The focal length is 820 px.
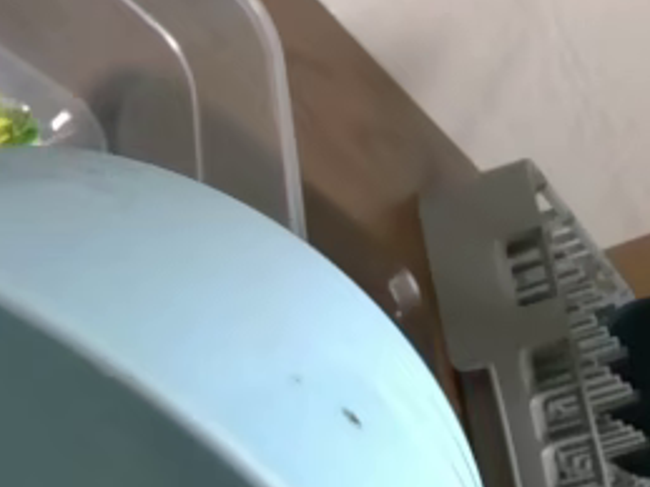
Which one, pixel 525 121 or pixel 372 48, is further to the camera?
pixel 525 121

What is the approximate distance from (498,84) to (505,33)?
0.240ft

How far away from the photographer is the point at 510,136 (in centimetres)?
88.4

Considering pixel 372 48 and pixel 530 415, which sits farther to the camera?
pixel 372 48

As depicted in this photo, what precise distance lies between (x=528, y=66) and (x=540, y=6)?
8.4cm

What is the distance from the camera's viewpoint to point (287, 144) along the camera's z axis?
28.5 centimetres

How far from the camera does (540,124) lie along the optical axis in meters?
0.870

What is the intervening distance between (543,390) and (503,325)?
2.38 inches

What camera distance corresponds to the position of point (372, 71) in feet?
2.347

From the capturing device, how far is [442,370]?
62.2cm

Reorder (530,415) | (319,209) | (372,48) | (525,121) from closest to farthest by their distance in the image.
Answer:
(319,209), (530,415), (372,48), (525,121)

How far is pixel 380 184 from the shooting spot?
64.8cm

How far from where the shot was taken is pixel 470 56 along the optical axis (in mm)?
747

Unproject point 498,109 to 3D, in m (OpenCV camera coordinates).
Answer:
(0.179, -0.138, 0.834)

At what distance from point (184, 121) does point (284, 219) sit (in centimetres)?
6.3

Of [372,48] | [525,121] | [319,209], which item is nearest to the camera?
[319,209]

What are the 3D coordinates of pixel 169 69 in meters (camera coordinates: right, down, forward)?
(-0.053, -0.062, 0.313)

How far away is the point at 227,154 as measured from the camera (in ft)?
0.958

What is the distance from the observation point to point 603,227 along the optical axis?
3.718 ft

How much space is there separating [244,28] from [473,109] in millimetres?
562

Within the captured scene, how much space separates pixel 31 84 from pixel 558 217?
21.37 inches

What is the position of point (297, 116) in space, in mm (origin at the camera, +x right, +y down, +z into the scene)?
(-15, -82, 555)
